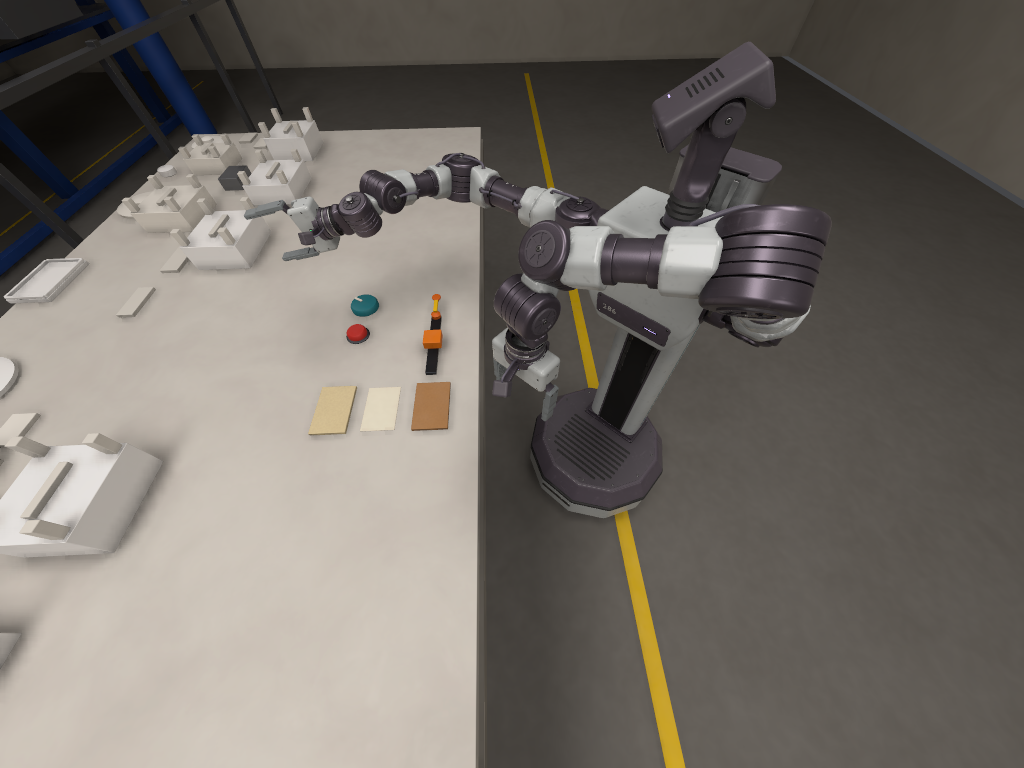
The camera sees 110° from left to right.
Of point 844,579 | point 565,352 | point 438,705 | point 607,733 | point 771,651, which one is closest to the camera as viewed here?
point 438,705

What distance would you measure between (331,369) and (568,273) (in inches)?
31.95

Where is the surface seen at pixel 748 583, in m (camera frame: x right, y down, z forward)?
(0.905, 0.763, 1.385)

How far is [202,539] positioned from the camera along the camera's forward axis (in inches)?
29.64

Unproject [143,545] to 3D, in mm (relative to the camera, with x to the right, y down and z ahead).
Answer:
(-761, 333, 747)

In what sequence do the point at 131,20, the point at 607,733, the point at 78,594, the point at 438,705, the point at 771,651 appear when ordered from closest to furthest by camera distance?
1. the point at 438,705
2. the point at 78,594
3. the point at 607,733
4. the point at 771,651
5. the point at 131,20

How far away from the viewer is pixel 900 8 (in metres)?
3.765

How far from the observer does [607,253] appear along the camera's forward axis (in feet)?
1.350

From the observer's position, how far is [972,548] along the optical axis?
1.450m

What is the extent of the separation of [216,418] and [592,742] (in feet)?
4.788

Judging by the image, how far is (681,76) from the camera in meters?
4.739

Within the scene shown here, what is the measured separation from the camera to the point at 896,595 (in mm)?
1359

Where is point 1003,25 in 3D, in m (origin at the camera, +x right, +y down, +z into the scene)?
(4.096, -2.987, 3.016)

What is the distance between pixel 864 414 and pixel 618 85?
4801 mm

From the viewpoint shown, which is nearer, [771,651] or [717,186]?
[717,186]

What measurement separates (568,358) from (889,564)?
5.131 feet

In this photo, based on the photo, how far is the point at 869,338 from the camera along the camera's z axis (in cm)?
209.7

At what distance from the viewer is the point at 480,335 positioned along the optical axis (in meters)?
1.145

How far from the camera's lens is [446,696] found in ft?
1.993

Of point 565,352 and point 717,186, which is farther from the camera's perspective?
point 565,352

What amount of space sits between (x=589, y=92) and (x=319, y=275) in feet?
15.696

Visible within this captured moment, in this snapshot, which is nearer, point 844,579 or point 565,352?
point 844,579

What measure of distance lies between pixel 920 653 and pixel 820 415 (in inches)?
37.79
